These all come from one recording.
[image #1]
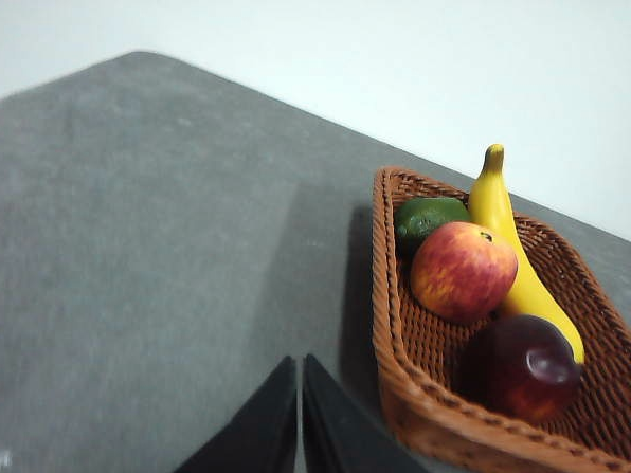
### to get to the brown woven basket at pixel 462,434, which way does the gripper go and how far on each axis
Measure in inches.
2.8 inches right / 3.1 inches down / 2.6 inches forward

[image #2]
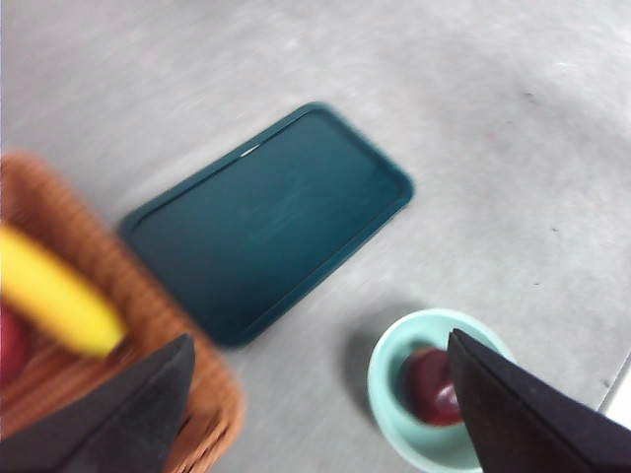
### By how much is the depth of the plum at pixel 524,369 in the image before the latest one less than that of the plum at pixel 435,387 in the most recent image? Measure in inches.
3.3 inches

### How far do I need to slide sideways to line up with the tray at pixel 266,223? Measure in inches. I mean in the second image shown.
2.2 inches left

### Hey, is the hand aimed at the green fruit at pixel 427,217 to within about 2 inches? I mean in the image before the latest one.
no

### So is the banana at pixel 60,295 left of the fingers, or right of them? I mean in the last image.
left

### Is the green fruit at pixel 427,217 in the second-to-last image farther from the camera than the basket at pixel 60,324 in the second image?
yes

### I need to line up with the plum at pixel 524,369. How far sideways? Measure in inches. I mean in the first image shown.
4.6 inches right

